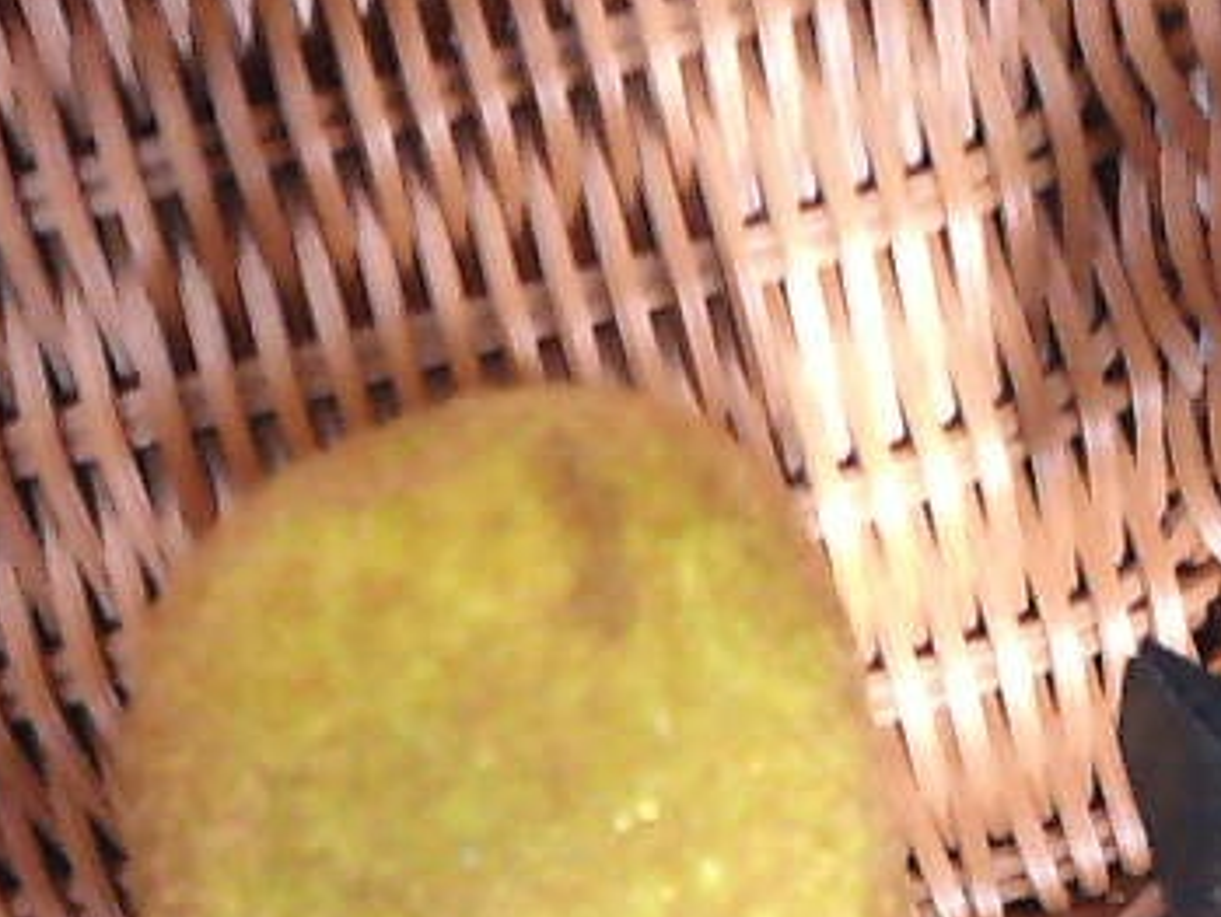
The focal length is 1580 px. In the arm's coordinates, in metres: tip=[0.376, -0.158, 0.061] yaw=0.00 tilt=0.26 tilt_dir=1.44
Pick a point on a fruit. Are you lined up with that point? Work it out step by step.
Fruit: pixel (516, 789)
Going straight down, the gripper lands at: (553, 697)
Error right in the picture ≈ -0.003 m
Error up in the picture ≈ 0.000 m
Picture right, in the arm's axes = (cos(yaw), sin(yaw)) = (cos(0.00), sin(0.00)) = (1.000, 0.000)
Picture up, in the arm's axes = (-sin(yaw), cos(yaw)) = (0.000, 1.000)
Move = error right × picture right + error up × picture up = -0.003 × (1.000, 0.000) + 0.000 × (0.000, 1.000) = (-0.003, 0.000) m
New position = tip + move = (0.376, -0.158) + (-0.003, 0.000) = (0.373, -0.158) m
Length of the move = √((-0.003)² + 0.000²) = 0.003 m
Lined up (within 0.02 m)? 0.003 < 0.02, so yes
